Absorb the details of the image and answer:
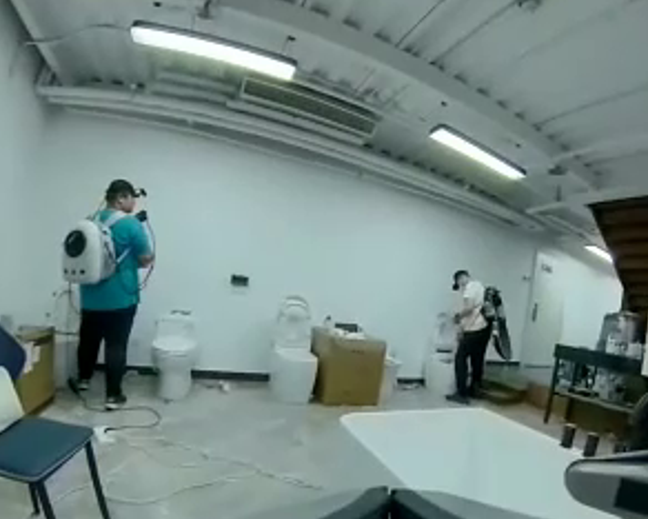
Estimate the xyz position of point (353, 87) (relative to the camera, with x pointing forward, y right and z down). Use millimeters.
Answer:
(3102, 242, -1638)

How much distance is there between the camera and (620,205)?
3.41 m

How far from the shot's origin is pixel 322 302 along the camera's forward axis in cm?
389.8

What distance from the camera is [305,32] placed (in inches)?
86.43

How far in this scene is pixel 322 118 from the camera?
3.27 meters

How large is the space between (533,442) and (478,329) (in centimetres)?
267.7

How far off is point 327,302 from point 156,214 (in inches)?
81.84

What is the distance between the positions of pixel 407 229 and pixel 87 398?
152.44 inches

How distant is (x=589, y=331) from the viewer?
5590 millimetres

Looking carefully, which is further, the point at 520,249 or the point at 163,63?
the point at 520,249

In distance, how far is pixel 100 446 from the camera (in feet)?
5.37

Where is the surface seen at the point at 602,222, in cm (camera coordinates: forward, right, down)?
(368.1, 373.9, -66.3)

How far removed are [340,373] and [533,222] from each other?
12.084ft

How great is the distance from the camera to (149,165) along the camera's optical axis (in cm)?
343.3

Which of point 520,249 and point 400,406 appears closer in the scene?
point 400,406

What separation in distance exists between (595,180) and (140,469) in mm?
5011

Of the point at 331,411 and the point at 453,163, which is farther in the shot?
the point at 453,163

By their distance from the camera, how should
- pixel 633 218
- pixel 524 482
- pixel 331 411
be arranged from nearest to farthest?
pixel 524 482
pixel 331 411
pixel 633 218

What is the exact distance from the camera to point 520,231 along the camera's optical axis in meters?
5.01

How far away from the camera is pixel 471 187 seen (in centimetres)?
437.7

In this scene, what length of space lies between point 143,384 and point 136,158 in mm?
2258

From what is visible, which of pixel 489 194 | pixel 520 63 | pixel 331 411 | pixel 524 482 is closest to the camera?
pixel 524 482

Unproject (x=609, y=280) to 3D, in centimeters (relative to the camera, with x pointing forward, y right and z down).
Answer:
(593.9, 637.3, 22.9)
